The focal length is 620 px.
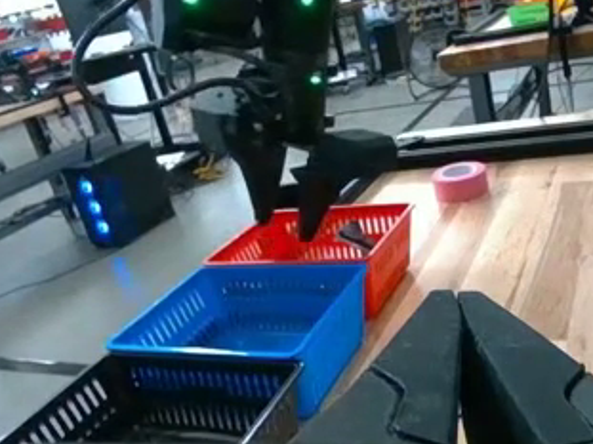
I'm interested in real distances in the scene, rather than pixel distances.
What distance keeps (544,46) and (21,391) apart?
212.8 centimetres

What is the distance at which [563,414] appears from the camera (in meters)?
0.06

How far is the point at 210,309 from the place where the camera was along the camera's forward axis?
1.701ft

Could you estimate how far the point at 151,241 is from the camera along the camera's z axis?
11.972 ft

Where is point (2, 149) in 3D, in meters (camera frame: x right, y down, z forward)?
(-1.694, -0.426, 3.955)

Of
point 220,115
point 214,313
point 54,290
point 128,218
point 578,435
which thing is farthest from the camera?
point 128,218

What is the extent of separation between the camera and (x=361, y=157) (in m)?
0.46

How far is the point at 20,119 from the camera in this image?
11.234 feet

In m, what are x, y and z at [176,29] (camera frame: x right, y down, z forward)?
(-0.080, -0.132, 0.443)

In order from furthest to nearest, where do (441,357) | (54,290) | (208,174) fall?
(208,174) > (54,290) > (441,357)

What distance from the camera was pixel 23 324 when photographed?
3.02 meters

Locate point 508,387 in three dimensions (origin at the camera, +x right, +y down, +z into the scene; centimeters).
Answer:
(2.4, 1.9, 6.8)

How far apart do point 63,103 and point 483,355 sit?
379.8cm

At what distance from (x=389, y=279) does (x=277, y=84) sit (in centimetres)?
17.5

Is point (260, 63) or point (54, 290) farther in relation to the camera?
point (54, 290)

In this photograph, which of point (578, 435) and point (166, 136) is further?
point (166, 136)

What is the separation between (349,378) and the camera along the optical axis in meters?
0.41

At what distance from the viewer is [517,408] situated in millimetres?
65

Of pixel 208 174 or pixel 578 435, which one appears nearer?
pixel 578 435

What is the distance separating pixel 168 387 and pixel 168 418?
0.02 m

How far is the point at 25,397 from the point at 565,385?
2553mm

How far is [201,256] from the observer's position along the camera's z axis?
3192 millimetres

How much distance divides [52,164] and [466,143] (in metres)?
3.30
